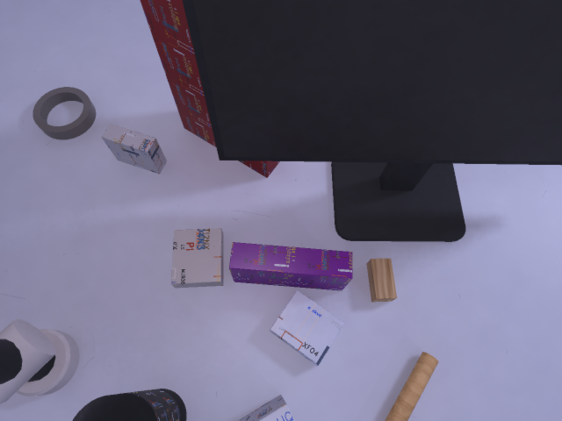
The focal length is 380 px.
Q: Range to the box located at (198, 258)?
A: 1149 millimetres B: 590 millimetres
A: B
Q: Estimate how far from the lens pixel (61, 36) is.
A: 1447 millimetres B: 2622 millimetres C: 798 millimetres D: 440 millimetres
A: C
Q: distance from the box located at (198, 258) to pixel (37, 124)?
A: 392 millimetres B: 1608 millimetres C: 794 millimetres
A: A
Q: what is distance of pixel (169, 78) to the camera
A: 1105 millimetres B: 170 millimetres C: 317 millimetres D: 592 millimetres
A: D
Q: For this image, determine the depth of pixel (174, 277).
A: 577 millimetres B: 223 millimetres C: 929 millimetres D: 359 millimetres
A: A
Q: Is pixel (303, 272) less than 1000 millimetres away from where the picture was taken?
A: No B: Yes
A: B
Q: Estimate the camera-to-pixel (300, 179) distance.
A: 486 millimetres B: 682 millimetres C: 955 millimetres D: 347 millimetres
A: B
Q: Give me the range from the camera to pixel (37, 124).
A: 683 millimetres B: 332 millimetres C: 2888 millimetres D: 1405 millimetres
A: A
